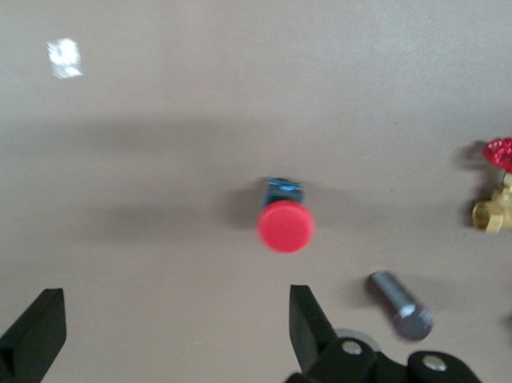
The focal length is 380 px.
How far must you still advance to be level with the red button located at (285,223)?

About 4.0 in along the axis.

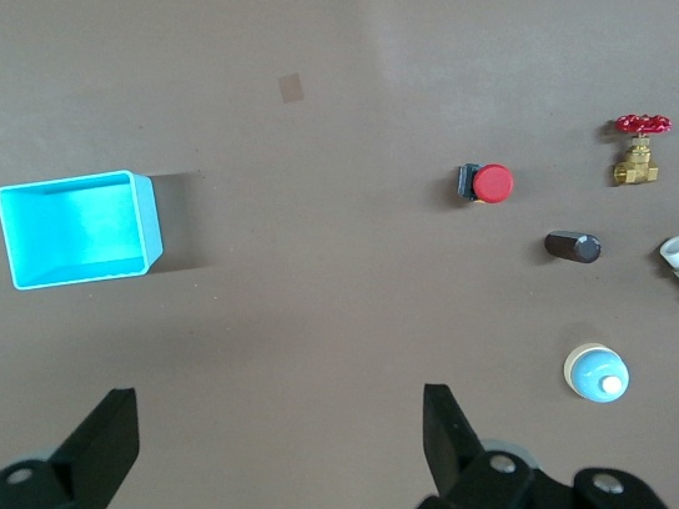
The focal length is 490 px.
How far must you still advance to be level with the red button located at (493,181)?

About 12.4 in along the axis.

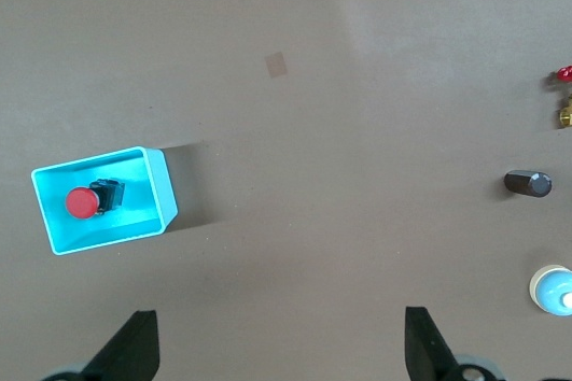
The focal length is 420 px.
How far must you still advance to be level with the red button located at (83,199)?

About 12.8 in along the axis.

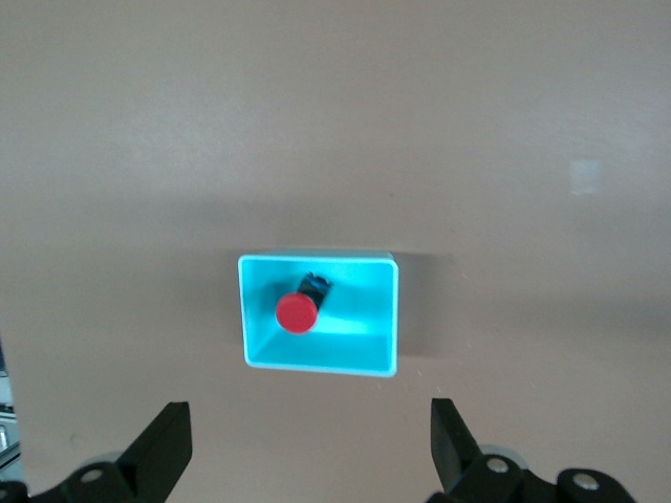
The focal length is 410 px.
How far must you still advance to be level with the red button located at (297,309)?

About 7.7 in along the axis.

